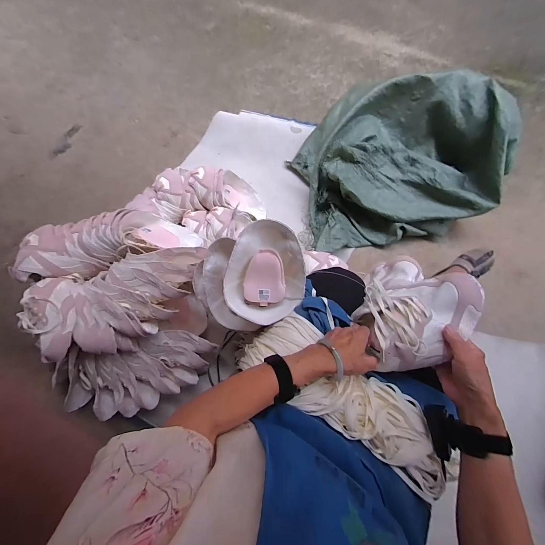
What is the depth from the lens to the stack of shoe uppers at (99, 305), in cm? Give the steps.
Edges: (17, 314), (202, 259)
Real size across the line of sight ≈ 49.1 cm
Size in pixels = √((202 - 17)² + (314 - 259)²) = 193 px
Focal length ≈ 250 px
Depth = focal length · real size / size in pixels = 250 · 49.1 / 193 = 63.6 cm
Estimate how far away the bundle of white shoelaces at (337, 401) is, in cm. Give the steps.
Edges: (257, 335), (457, 476)
Real size across the line of sight ≈ 43.6 cm
Size in pixels = √((457 - 257)² + (476 - 335)²) = 245 px
Depth = focal length · real size / size in pixels = 250 · 43.6 / 245 = 44.5 cm
